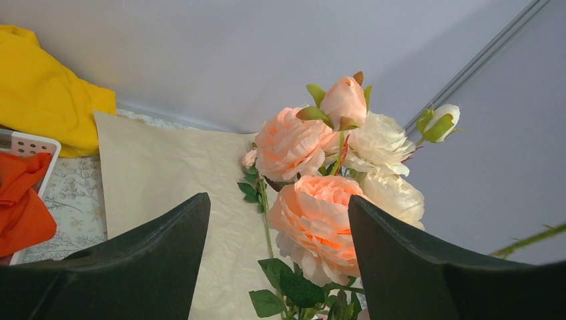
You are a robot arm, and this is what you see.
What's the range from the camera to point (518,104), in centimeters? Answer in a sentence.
Along the camera's viewing axis, point (518,104) is 80.4 centimeters out.
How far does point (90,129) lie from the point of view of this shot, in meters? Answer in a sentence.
Along the camera's viewing axis, point (90,129) is 0.577 meters out.
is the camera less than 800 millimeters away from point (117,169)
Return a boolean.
true
